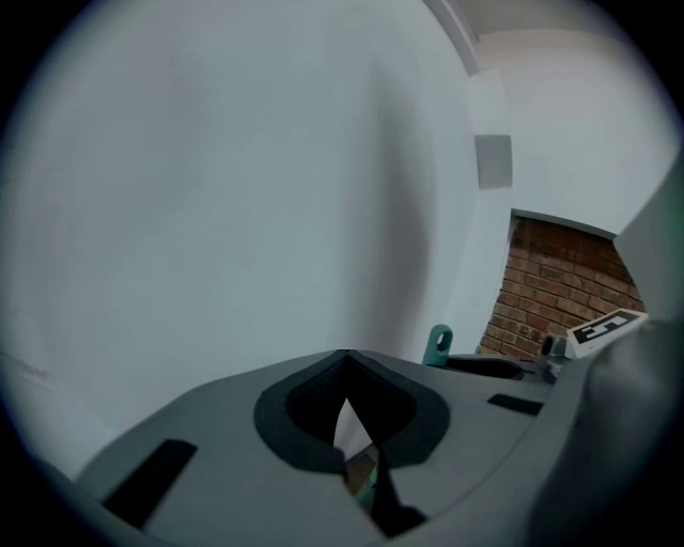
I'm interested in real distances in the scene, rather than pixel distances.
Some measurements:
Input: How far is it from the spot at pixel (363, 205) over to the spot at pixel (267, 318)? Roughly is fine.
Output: roughly 15 centimetres
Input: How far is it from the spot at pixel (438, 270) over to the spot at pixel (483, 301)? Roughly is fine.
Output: roughly 35 centimetres
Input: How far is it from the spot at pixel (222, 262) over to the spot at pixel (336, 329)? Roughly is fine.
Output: roughly 15 centimetres
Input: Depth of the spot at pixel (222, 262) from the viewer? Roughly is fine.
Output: roughly 10 centimetres
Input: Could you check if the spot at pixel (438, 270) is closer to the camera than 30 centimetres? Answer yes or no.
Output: no
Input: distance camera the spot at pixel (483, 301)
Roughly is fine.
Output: roughly 51 centimetres
